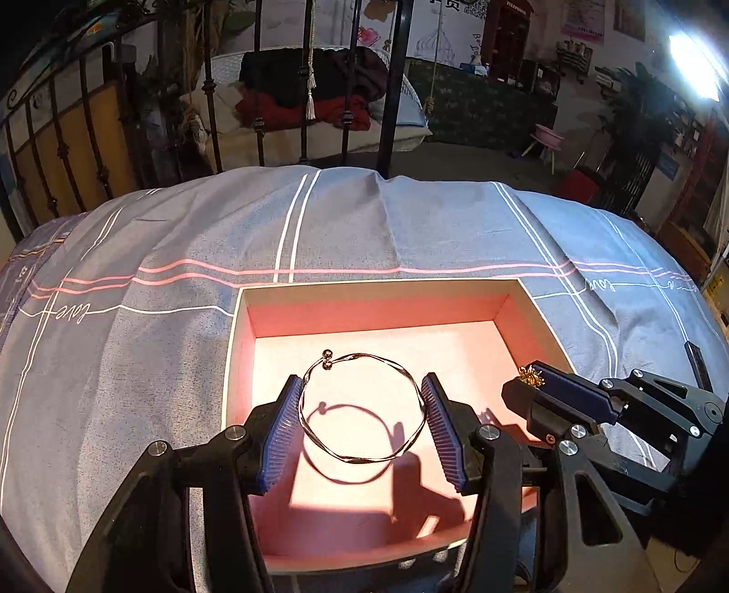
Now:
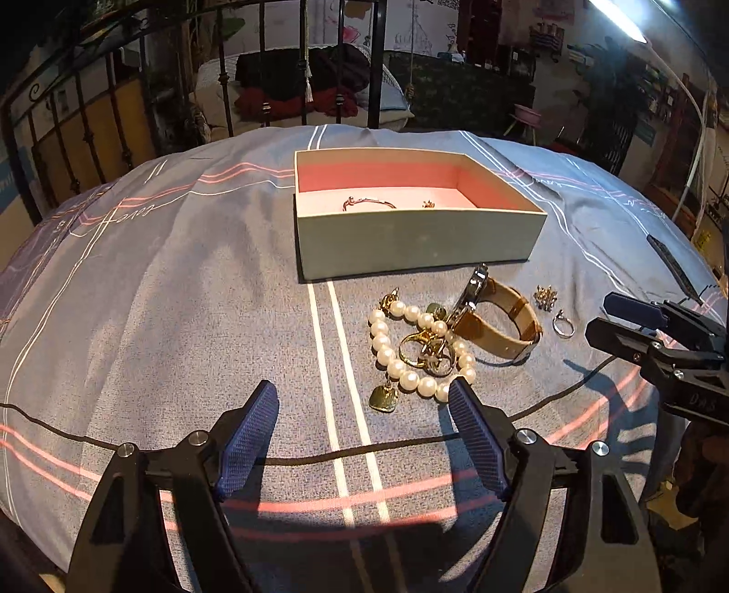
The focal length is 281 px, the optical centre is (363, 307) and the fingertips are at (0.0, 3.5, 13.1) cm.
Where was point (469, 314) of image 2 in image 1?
out of view
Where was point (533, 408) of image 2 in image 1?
out of view
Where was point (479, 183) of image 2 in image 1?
[526, 328]
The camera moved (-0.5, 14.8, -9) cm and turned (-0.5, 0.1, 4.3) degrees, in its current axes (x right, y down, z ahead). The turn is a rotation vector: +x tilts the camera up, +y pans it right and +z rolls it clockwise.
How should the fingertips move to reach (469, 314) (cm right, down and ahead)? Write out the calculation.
Same point in image 1: out of view, so can't triangulate
Depth by eye ≈ 14.1 cm
Right of the camera ≈ 5.6 cm
Down from the camera ≈ 0.4 cm
From the fingertips = (right, down, depth) - fingertips = (5.6, 0.4, 14.1) - (0.0, 3.5, 13.1) = (5.6, -3.1, 1.0) cm
Between the fingers? no
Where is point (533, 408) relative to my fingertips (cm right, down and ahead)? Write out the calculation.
Same point in image 1: out of view, so can't triangulate
Depth by eye ≈ 12.4 cm
Right of the camera ≈ 9.2 cm
Down from the camera ≈ 5.4 cm
From the fingertips = (right, down, depth) - fingertips = (9.2, 5.4, 12.4) - (0.0, 3.5, 13.1) = (9.2, 1.9, -0.7) cm
Between the fingers? no
